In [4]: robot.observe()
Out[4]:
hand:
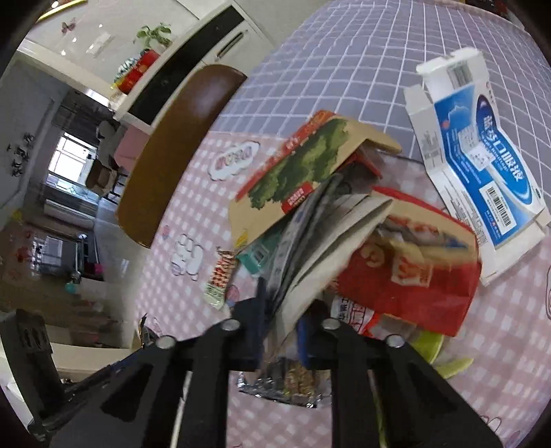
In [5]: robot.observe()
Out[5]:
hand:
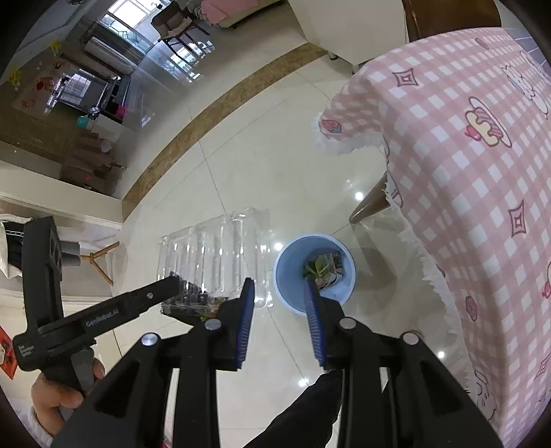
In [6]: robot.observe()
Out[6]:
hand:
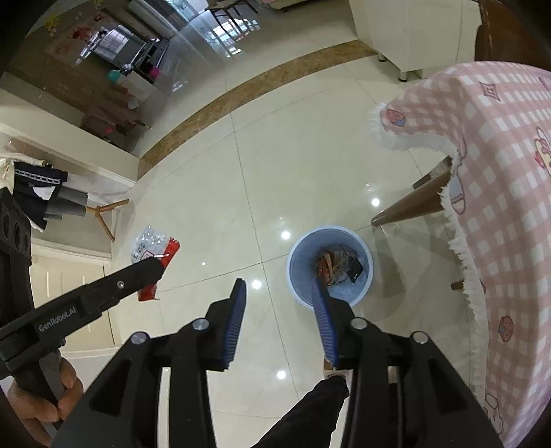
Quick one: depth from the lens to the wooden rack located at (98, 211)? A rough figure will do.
1.42 m.
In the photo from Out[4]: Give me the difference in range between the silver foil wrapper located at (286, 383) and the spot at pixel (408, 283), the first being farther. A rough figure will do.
0.05 m.
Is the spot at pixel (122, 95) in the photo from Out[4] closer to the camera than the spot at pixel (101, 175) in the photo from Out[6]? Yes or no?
Yes.
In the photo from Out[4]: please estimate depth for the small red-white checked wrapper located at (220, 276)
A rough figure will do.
0.24 m.
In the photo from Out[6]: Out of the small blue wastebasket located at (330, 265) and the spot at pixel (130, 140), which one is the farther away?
The spot at pixel (130, 140).
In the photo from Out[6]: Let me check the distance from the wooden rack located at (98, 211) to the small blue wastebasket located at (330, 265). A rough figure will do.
1.98 m.
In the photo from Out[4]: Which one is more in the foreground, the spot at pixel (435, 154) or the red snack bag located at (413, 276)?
The red snack bag located at (413, 276).
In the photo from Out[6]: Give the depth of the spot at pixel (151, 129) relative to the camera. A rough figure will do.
1.67 m.
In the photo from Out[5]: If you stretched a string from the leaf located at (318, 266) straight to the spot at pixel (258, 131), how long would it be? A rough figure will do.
0.79 m.
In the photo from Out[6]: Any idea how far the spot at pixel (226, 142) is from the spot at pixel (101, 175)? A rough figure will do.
1.18 m.
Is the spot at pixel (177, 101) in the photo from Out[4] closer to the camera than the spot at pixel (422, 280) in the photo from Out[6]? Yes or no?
Yes.
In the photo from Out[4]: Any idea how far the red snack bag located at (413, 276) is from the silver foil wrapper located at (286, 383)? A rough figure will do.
0.15 m.
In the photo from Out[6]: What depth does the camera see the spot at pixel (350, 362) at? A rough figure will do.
0.07 m.
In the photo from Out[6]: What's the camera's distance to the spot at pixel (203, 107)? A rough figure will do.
1.37 m.
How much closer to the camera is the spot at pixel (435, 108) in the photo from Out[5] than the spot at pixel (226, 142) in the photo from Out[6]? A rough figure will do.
1.05 m.
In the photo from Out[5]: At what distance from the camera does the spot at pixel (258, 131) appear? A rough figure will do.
1.08 m.
